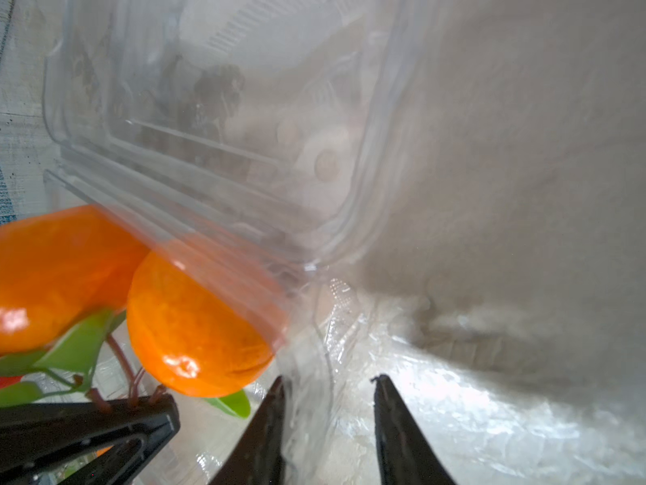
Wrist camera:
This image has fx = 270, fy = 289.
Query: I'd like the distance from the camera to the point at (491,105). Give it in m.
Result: 0.077
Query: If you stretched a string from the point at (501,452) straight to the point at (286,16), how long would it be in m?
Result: 0.174
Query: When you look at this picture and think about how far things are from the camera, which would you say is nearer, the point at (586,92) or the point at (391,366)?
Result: point at (586,92)
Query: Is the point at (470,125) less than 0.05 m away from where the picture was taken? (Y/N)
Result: N.
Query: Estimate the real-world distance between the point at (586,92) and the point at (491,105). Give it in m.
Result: 0.021
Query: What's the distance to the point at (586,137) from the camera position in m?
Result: 0.067
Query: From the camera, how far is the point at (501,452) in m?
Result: 0.094
